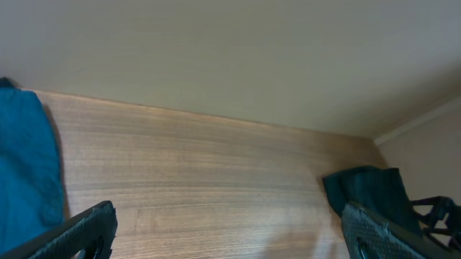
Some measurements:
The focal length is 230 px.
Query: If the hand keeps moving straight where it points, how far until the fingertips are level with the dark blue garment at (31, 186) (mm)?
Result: 228 millimeters.
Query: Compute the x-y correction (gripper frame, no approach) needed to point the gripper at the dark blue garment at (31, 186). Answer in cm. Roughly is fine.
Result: 33 centimeters left, then 18 centimeters down.
